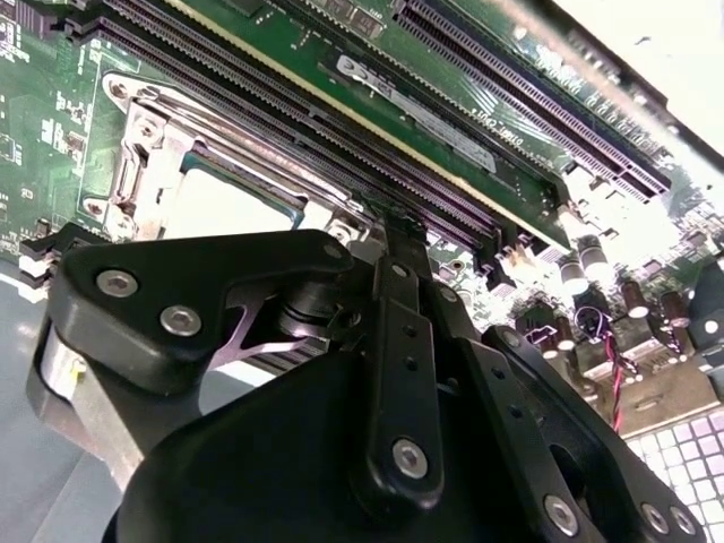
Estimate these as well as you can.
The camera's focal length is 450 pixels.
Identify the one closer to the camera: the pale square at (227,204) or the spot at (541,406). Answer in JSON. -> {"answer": "spot at (541,406)"}
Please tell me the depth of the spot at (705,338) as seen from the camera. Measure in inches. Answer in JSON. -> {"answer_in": 6.2}
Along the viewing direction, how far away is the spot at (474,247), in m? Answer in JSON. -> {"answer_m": 0.153}
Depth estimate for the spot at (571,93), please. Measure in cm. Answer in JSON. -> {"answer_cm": 11.7}
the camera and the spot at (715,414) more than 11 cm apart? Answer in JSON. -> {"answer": true}
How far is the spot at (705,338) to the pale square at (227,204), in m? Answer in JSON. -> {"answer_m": 0.174}
